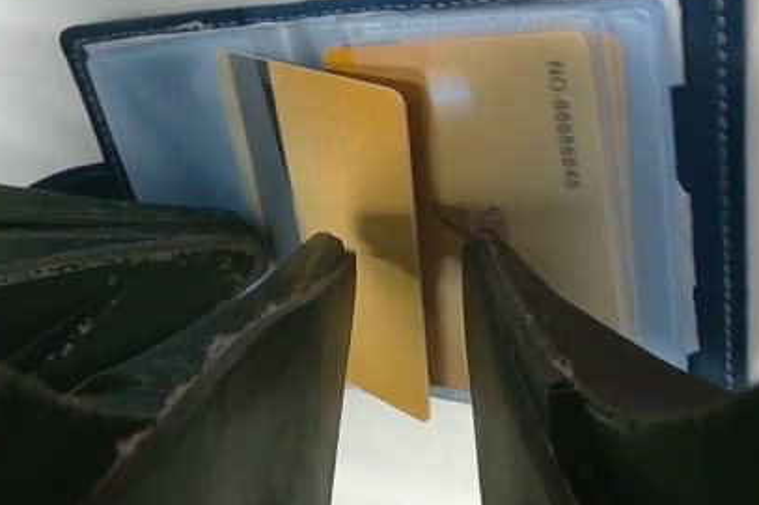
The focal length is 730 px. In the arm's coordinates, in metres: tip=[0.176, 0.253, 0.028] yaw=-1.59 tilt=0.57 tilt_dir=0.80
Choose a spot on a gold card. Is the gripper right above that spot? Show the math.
Gold card: at (502, 105)
Spot straight below the gripper: (416, 242)
Gap right in the image ~ 0.015 m
Gap up in the image ~ 0.032 m
Image right, in the arm's axes = (cos(yaw), sin(yaw)) = (cos(-1.59), sin(-1.59)) = (-0.019, -1.000)
Image up, in the arm's axes = (-sin(yaw), cos(yaw)) = (1.000, -0.019)
Move = gap right * image right + gap up * image up = 0.015 * (-0.019, -1.000) + 0.032 * (1.000, -0.019) = (0.032, -0.016) m
Target = tip + move = (0.176, 0.253) + (0.032, -0.016) = (0.208, 0.237) m
Distance to move = sqrt(0.032**2 + (-0.016)**2) = 0.036 m
Lined up (within 0.02 m)? 0.036 >= 0.02, so no
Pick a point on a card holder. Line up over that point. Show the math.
Card holder: at (683, 71)
Spot straight below the gripper: (416, 242)
Gap right in the image ~ 0.045 m
Gap up in the image ~ 0.042 m
Image right, in the arm's axes = (cos(yaw), sin(yaw)) = (cos(-1.59), sin(-1.59)) = (-0.019, -1.000)
Image up, in the arm's axes = (-sin(yaw), cos(yaw)) = (1.000, -0.019)
Move = gap right * image right + gap up * image up = 0.045 * (-0.019, -1.000) + 0.042 * (1.000, -0.019) = (0.041, -0.046) m
Target = tip + move = (0.176, 0.253) + (0.041, -0.046) = (0.217, 0.207) m
Distance to move = sqrt(0.041**2 + (-0.046)**2) = 0.062 m
Lined up before moving (within 0.02 m)? 0.062 >= 0.02, so no
